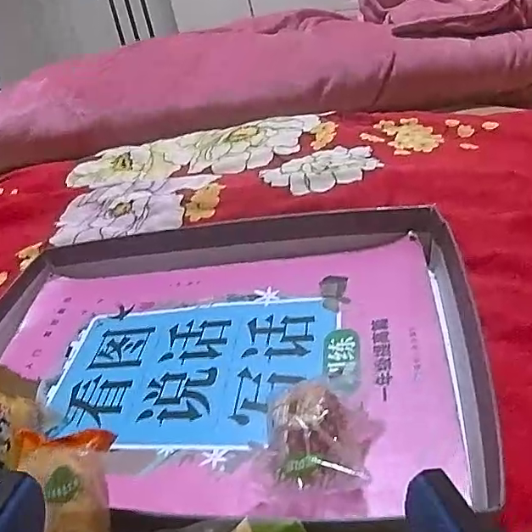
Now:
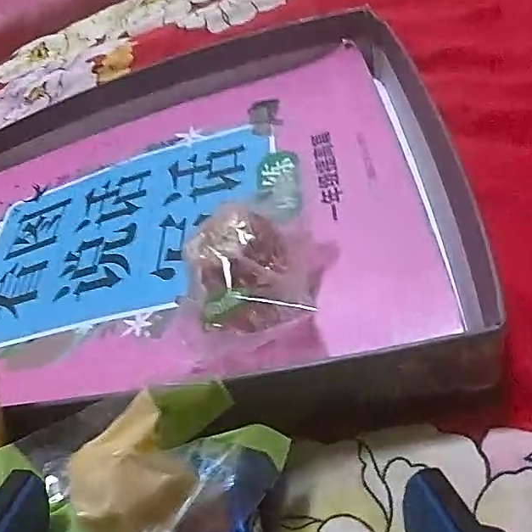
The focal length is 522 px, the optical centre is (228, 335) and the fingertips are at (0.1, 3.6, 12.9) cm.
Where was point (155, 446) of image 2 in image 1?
out of view
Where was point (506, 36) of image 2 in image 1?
out of view
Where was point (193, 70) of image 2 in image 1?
[275, 232]
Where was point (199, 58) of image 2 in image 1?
[282, 223]
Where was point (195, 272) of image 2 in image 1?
[280, 433]
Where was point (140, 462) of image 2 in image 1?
out of view
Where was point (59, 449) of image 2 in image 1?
out of view
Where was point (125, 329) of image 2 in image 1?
[202, 460]
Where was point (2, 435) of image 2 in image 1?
[110, 529]
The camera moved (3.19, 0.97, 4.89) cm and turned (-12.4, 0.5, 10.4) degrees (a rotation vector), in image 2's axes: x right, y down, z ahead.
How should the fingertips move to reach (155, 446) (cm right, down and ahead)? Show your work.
Match in image 1: out of view, so can't triangulate
Estimated depth ≈ 11.7 cm
Right of the camera = (x - centre x) × depth / focal length = (155 - 228) × 11.7 / 522 = -1.6 cm
Down from the camera = (y - centre y) × depth / focal length = (446 - 335) × 11.7 / 522 = 2.5 cm
From the fingertips = (right, down, depth) - fingertips = (-1.6, 2.5, 11.7) - (0.1, 3.6, 12.9) = (-1.7, -1.1, -1.2) cm
Between the fingers? maybe
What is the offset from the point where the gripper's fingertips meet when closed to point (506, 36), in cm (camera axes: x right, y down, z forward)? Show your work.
Match in image 1: out of view, so can't triangulate
Estimated depth ≈ 22.2 cm
Right of the camera ≈ 15.3 cm
Down from the camera ≈ -16.5 cm
From the fingertips = (right, down, depth) - fingertips = (15.3, -16.5, 22.2) - (0.1, 3.6, 12.9) = (15.2, -20.1, 9.3) cm
Between the fingers? no
